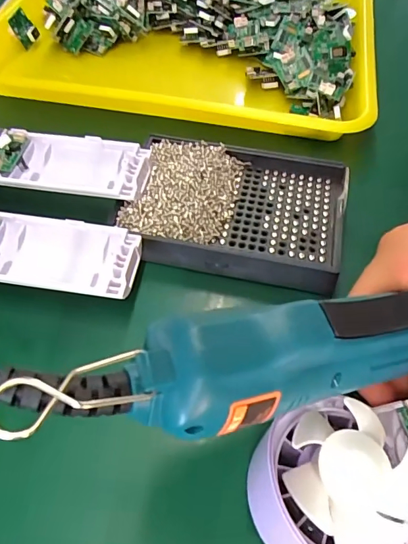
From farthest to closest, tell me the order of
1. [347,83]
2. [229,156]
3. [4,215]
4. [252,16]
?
[252,16], [347,83], [229,156], [4,215]

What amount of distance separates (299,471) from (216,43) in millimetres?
348

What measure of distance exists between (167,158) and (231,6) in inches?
7.47

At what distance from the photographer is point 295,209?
27.4cm

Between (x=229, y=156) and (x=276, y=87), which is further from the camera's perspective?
(x=276, y=87)

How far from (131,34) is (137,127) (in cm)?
10.3

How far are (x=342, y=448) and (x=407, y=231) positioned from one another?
9.6cm

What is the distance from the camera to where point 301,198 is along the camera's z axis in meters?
0.28

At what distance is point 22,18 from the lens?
15.06 inches

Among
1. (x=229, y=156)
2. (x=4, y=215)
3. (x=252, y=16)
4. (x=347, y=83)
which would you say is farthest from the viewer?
(x=252, y=16)

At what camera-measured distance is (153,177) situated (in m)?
0.27

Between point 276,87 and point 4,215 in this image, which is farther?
point 276,87

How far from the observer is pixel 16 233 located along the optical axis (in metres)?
0.25

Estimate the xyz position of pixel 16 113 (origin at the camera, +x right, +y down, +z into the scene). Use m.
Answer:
(-0.153, -0.131, 0.355)

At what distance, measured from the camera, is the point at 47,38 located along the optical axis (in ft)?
1.27

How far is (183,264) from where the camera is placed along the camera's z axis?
0.857ft

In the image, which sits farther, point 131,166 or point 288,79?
point 288,79

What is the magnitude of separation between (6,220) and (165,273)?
9.5cm

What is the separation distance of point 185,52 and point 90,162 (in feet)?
0.61

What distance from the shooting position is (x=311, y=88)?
32.3 centimetres

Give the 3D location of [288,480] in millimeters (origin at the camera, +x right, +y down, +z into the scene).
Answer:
(31, 75, 163)

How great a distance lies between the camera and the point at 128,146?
0.27 m

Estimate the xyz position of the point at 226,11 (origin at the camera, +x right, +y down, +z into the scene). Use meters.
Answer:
(0.020, -0.235, 0.376)
